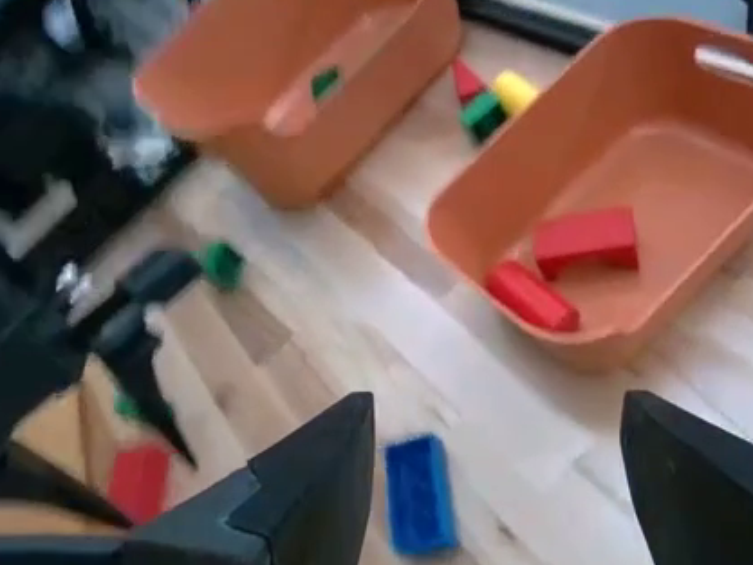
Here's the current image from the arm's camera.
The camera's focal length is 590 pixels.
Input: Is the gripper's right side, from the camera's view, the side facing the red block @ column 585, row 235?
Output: yes
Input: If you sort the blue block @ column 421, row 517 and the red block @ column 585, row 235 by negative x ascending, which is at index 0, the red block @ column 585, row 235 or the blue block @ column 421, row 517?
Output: the red block
